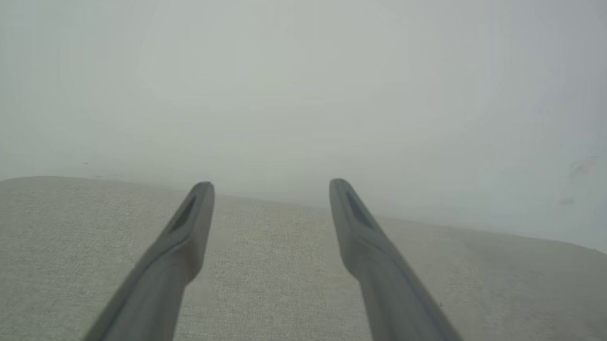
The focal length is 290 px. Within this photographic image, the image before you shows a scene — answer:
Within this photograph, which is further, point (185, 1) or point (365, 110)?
point (365, 110)

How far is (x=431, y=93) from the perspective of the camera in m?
0.583

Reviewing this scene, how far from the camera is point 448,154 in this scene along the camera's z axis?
645mm

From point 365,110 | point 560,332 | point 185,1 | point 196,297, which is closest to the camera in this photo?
point 196,297

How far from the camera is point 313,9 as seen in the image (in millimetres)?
499

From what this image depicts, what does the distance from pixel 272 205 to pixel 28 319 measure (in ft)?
0.997

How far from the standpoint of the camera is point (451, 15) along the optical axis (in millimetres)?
527

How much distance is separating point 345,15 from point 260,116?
23.4cm

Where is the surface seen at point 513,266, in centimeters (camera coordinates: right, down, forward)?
(30.4, 13.9, 43.4)

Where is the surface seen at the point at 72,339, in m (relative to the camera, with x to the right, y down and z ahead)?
(-0.179, 0.132, 0.212)

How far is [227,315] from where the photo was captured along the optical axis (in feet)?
0.858

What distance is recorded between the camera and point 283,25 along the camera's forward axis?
504 mm

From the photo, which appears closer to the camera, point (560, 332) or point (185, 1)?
point (560, 332)

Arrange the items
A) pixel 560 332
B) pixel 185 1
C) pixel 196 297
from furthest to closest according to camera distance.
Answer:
pixel 185 1
pixel 560 332
pixel 196 297

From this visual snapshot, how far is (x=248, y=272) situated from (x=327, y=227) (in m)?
0.150

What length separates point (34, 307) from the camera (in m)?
0.226

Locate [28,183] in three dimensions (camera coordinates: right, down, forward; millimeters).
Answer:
(-398, 19, 390)

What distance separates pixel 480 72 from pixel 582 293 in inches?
15.78

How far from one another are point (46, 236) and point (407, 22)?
24.29 inches

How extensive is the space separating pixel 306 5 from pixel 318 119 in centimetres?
20.3

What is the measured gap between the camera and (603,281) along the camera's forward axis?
0.451m

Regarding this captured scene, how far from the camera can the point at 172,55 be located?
1.658 feet

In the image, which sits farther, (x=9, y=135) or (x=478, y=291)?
(x=9, y=135)
